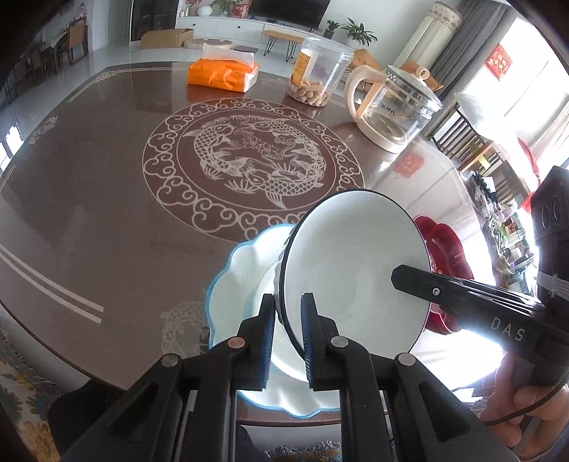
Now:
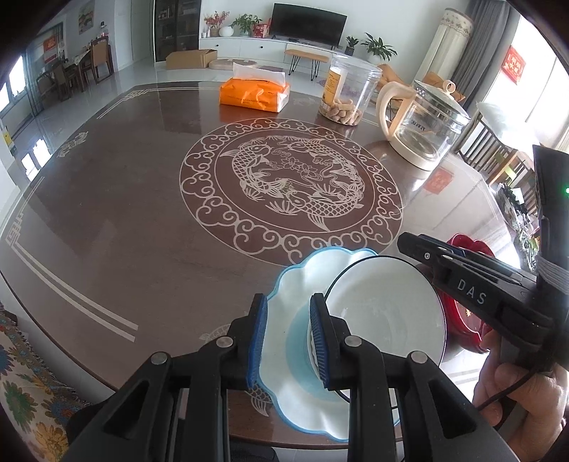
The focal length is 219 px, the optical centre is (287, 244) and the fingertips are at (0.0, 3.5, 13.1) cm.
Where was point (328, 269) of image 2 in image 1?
[280, 246]
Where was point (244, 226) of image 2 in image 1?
[202, 205]
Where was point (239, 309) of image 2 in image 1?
[198, 287]
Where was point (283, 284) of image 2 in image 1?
[235, 261]
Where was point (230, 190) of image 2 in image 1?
[190, 169]
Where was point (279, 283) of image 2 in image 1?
[231, 259]
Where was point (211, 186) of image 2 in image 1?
[172, 166]
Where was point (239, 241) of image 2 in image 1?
[197, 219]
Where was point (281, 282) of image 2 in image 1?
[233, 259]
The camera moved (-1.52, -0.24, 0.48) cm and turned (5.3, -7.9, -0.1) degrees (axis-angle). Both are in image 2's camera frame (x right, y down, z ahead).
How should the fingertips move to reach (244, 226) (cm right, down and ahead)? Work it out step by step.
Same point in image 1: (202, 205)
Lens distortion: small
Corrected for the turn = (202, 205) rotated by (-5.3, 7.9, 0.1) degrees = (236, 227)
Disparity in x = 236 − 244 = -8 px, too small to triangulate
Estimated depth ≈ 25.8 cm
Right of the camera = (x − centre x) × depth / focal length = (244 − 287) × 25.8 / 219 = -5.1 cm
Down from the camera = (y − centre y) × depth / focal length = (226 − 244) × 25.8 / 219 = -2.1 cm
Offset = (right, down, depth) − fingertips = (-5.1, -2.1, 25.8) − (0.0, 3.5, 13.1) = (-5.1, -5.6, 12.7) cm
Would the fingertips close on that exact spot? no
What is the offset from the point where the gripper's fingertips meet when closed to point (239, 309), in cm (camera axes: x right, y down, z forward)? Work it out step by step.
Same point in image 1: (198, 287)
Lens distortion: too large to triangulate
Estimated depth ≈ 20.9 cm
Right of the camera ≈ -4.8 cm
Down from the camera ≈ 6.5 cm
Offset = (right, down, depth) − fingertips = (-4.8, 6.5, 20.9) − (0.0, 3.5, 13.1) = (-4.8, 3.0, 7.8) cm
Would the fingertips close on that exact spot? no
